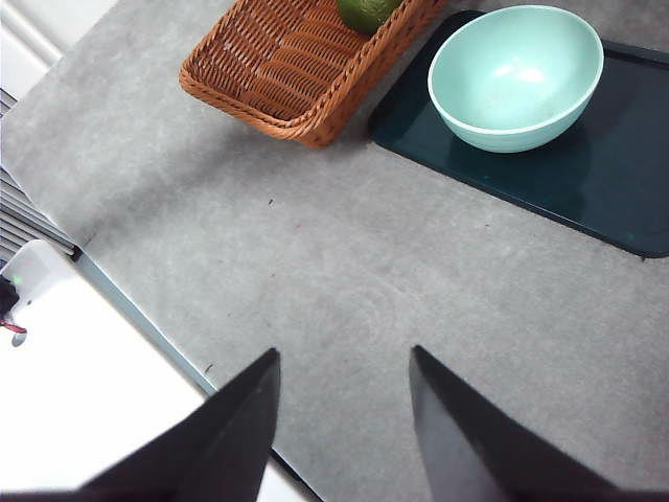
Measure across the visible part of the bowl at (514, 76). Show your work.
Actual span ≈ 12.1 cm
Edges: (447, 124), (589, 25)
Span in pixels = √((589 - 447)² + (124 - 25)²) = 173 px
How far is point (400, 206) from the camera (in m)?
0.394
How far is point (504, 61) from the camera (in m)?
0.393
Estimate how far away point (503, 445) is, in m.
0.076
